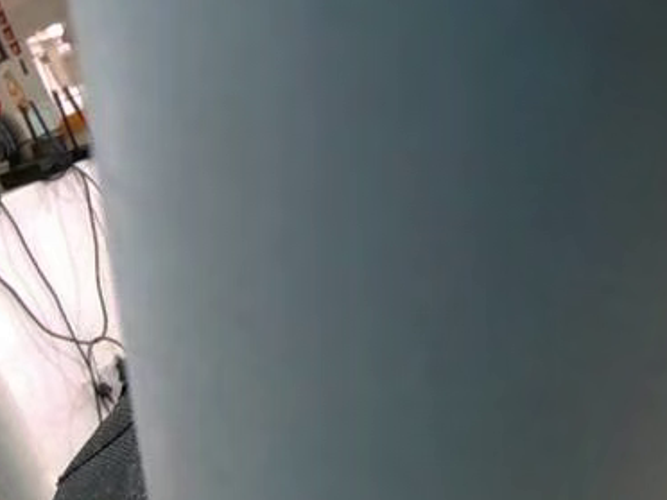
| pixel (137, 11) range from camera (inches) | 2 |
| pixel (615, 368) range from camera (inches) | 2 |
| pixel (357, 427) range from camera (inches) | 2 |
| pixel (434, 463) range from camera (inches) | 2 |
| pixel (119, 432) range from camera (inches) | 3 |
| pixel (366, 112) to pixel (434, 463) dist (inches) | 1 |
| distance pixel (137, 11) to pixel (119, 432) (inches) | 2 |
